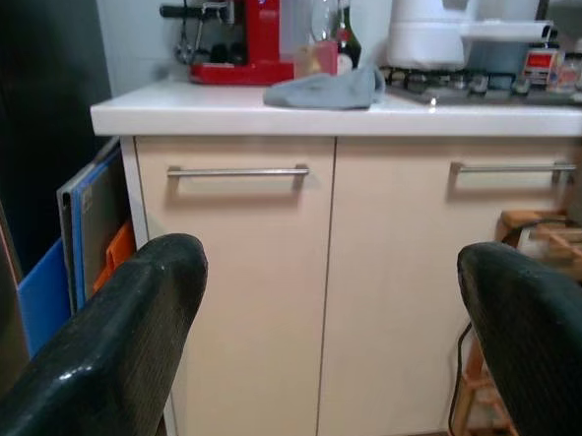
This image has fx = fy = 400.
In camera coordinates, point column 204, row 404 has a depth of 0.751 m.
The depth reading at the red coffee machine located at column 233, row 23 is 0.869 m.
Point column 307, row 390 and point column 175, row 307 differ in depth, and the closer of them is point column 175, row 307.
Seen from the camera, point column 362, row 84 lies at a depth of 0.589 m.
